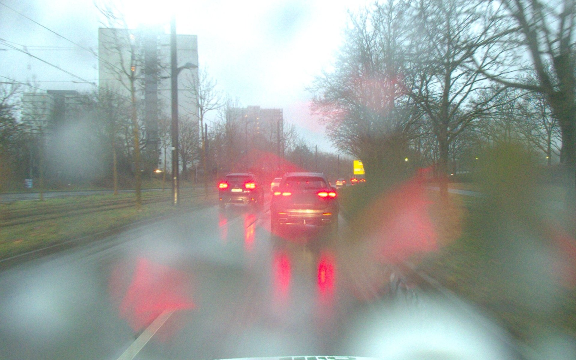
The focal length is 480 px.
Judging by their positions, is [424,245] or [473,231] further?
[473,231]

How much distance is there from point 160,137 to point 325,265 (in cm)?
4031

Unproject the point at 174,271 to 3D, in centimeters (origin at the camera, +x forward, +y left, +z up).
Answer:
(771, 188, -143)

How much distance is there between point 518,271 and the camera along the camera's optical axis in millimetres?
6623

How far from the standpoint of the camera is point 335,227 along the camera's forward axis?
1225 cm

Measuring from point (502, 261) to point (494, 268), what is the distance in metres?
0.53

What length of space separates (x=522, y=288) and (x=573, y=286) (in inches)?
22.2

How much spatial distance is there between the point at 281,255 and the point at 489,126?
1447 cm

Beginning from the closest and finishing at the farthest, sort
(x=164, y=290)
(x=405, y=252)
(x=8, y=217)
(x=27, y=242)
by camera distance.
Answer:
(x=164, y=290) → (x=405, y=252) → (x=27, y=242) → (x=8, y=217)

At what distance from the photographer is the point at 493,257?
7875mm

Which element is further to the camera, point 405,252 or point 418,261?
point 405,252

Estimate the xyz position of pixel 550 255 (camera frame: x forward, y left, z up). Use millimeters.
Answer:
(7769, -4126, -1201)

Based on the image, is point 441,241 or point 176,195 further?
point 176,195

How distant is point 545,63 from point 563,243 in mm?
3470

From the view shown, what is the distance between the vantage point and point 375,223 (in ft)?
46.7

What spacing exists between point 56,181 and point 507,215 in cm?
5568

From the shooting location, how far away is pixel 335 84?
96.3ft

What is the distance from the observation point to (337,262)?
1210 centimetres

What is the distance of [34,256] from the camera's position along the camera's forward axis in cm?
852

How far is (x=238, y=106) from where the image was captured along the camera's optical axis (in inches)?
1493

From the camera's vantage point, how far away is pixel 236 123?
38090mm

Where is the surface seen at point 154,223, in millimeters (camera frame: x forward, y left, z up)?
(15546, 4454, -1409)

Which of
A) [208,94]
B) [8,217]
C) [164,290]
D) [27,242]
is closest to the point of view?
[164,290]
